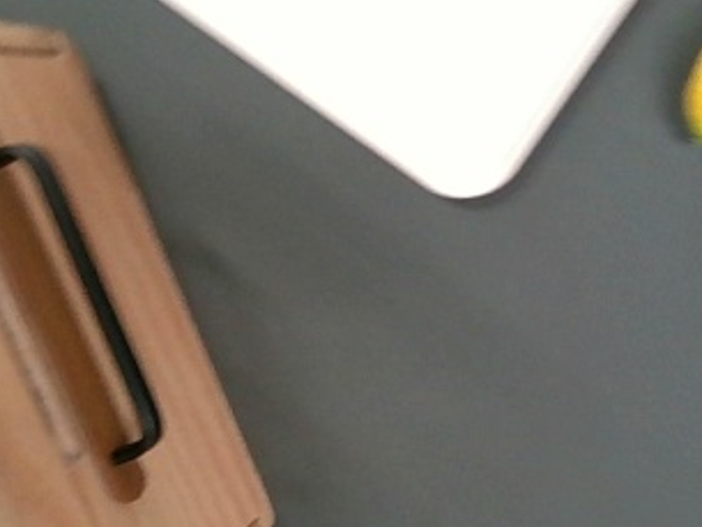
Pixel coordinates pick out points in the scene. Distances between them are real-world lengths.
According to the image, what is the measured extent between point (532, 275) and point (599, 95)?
4.12 inches

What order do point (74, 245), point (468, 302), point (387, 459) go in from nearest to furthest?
1. point (74, 245)
2. point (468, 302)
3. point (387, 459)

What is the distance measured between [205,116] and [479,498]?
0.944 feet

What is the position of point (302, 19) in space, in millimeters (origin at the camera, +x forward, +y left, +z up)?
(516, 26, 137)

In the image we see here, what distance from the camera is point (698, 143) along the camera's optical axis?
46.3cm

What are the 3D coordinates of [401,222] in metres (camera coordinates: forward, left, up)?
(0.522, -0.030, 0.023)

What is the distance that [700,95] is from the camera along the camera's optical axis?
0.427 metres

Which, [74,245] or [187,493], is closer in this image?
[74,245]

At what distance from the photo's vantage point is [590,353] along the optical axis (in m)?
0.501

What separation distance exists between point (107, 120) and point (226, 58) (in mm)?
91

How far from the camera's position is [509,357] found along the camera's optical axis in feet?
1.695

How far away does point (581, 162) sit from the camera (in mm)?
484

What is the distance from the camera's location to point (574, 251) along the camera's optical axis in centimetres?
49.4

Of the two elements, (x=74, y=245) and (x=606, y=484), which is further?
(x=606, y=484)

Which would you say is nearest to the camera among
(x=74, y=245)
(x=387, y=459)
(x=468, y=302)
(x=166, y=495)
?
(x=74, y=245)

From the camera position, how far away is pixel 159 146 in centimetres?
56.3

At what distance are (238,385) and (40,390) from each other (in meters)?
0.167

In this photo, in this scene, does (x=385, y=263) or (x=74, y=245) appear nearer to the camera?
(x=74, y=245)

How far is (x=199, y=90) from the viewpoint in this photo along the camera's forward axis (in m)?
0.547

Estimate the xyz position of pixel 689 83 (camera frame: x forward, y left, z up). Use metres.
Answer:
(0.460, -0.177, 0.093)

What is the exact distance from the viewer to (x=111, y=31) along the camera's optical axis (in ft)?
1.833

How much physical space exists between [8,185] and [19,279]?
0.167 ft

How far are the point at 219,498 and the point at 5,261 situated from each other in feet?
0.629
